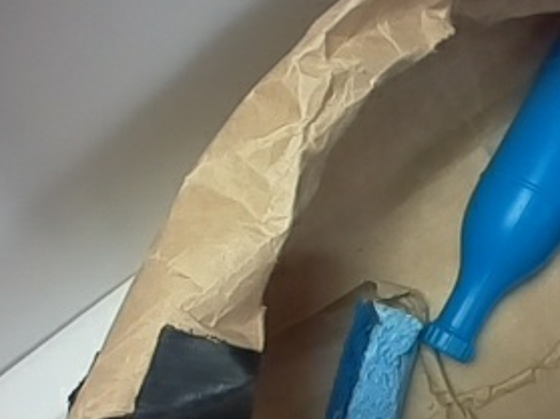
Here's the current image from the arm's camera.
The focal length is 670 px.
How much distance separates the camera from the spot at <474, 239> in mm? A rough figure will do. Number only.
205
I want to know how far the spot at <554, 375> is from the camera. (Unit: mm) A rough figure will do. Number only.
212
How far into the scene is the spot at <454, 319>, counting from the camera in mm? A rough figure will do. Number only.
204
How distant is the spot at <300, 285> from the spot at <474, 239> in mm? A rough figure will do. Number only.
64
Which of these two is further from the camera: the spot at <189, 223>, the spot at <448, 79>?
spot at <448, 79>
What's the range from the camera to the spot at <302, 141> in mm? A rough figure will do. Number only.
140
